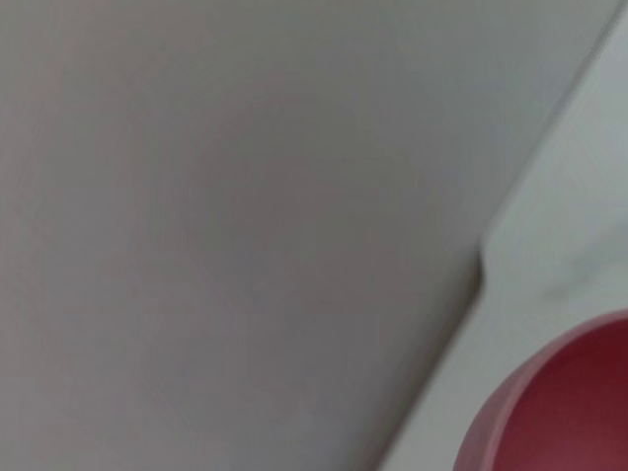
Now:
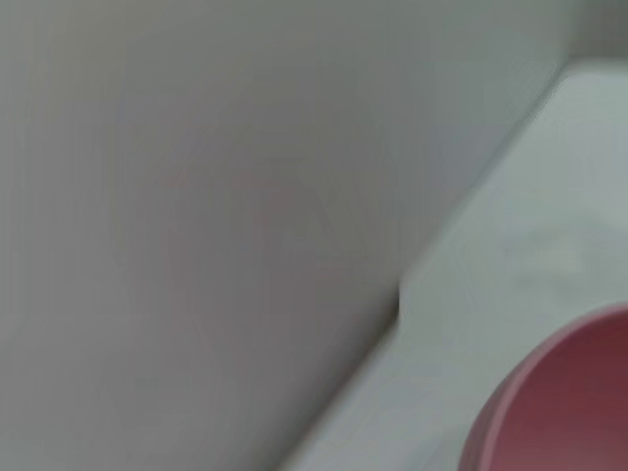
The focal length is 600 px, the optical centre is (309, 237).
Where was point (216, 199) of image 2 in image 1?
[266, 161]
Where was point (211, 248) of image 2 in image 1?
[268, 210]
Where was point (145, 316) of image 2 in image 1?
[211, 282]
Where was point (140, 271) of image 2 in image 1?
[200, 240]
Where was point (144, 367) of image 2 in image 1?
[218, 330]
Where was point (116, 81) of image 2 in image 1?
[146, 57]
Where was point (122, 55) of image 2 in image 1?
[149, 30]
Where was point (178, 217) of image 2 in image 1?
[229, 184]
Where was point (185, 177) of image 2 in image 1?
[230, 143]
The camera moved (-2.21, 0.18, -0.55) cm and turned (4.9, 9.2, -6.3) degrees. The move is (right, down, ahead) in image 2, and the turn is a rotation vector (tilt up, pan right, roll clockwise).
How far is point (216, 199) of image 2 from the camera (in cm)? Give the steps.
In image 1: (266, 161)
Lens distortion: small
With the camera's turn undone = (266, 161) rotated by (-4.9, -9.2, 6.3) degrees = (174, 202)
Parallax in x = 174 - 216 = -42 px
Pixels from centre = 174 - 309 = -135 px
Depth = (focal length · move right - pixels from centre · move ahead) / parallax = (600 · (-2.21) - (-135) · (-0.55)) / (-42) = (-1326 - 74.25) / (-42) = -1400.25 / (-42) = 33.3 cm
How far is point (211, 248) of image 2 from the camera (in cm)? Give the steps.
In image 1: (268, 210)
Lens distortion: small
With the camera's turn undone = (268, 210) rotated by (-4.9, -9.2, 6.3) degrees = (170, 251)
Parallax in x = 170 - 211 = -41 px
Pixels from centre = 170 - 309 = -139 px
Depth = (focal length · move right - pixels from centre · move ahead) / parallax = (600 · (-2.21) - (-139) · (-0.55)) / (-41) = (-1326 - 76.45) / (-41) = -1402.45 / (-41) = 34.2 cm
